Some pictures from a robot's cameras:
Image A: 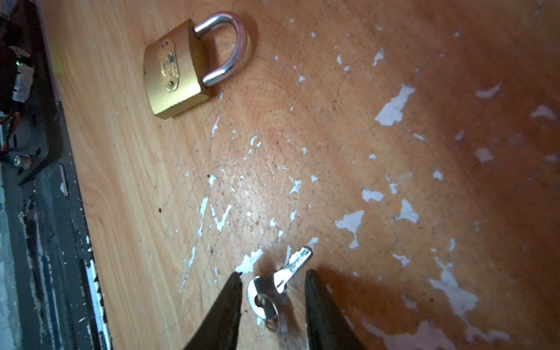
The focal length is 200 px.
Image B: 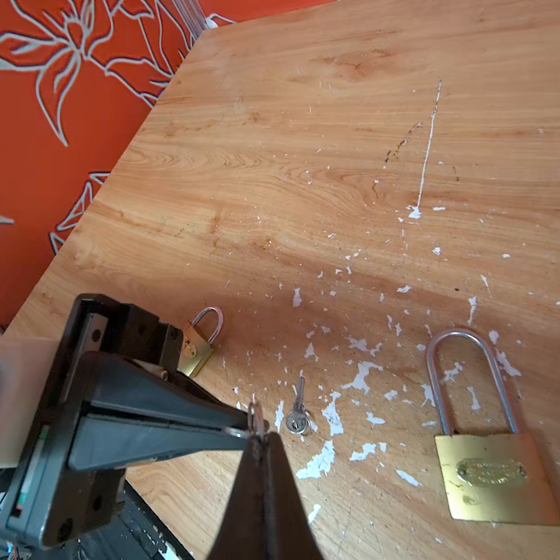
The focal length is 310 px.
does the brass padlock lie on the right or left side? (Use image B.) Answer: right
